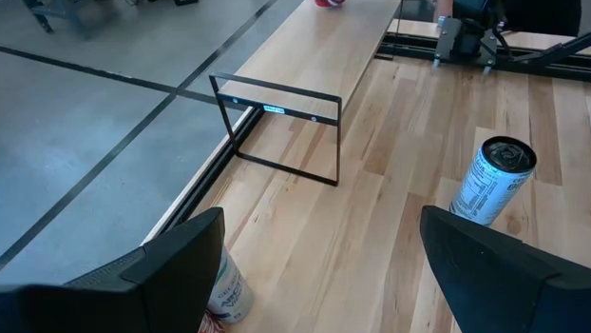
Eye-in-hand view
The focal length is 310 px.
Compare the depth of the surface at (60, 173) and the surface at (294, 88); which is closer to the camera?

the surface at (294, 88)

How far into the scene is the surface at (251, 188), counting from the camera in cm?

53.1 cm

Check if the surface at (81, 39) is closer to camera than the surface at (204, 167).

no

